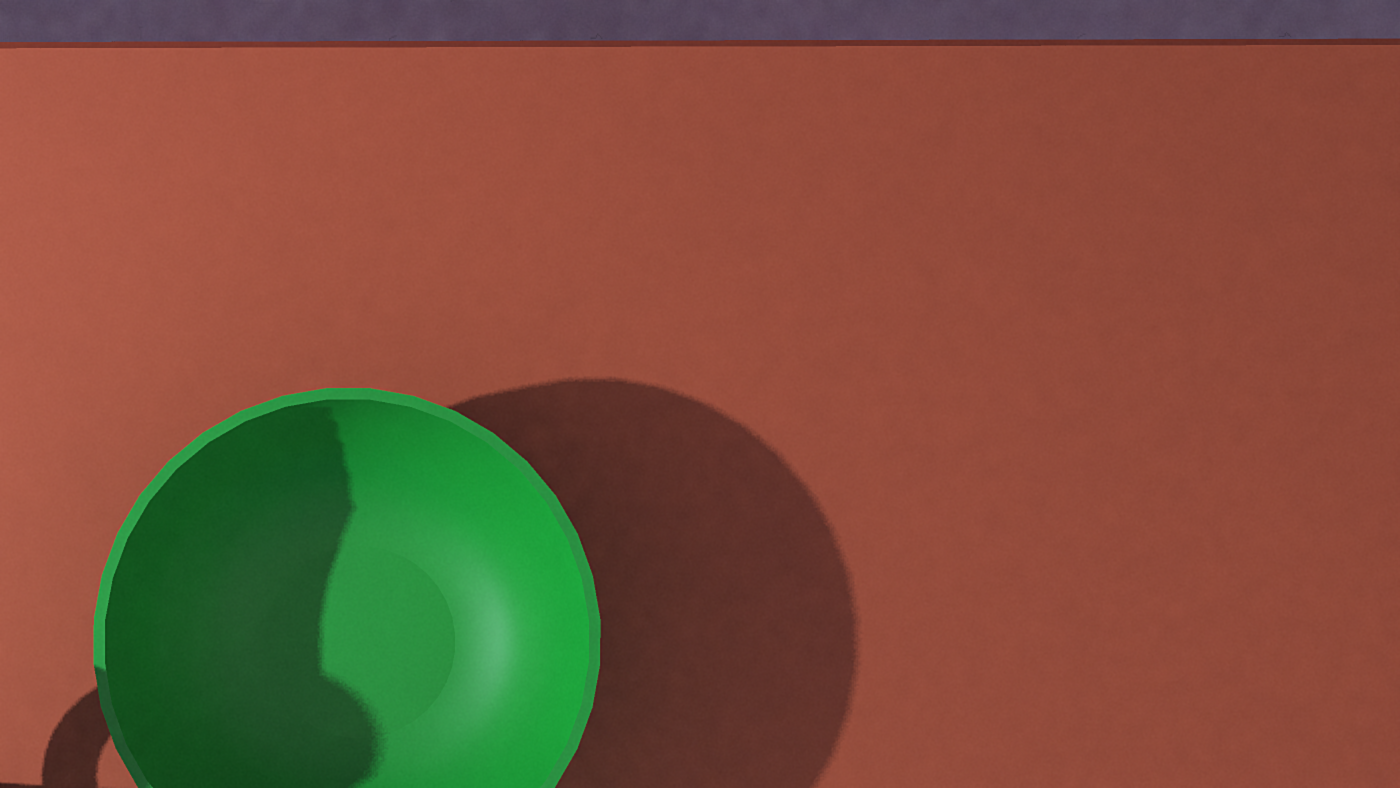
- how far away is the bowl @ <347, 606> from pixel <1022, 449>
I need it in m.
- 0.19 metres.
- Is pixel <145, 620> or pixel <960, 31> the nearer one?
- Pixel <145, 620>.
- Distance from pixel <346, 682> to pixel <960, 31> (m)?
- 0.80 metres.
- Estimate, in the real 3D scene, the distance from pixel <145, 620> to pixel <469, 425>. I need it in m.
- 0.10 metres.
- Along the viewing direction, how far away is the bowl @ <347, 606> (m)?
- 1.35 metres.
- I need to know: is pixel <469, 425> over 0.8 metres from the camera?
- Yes.
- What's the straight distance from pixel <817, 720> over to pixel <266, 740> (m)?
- 0.15 metres.
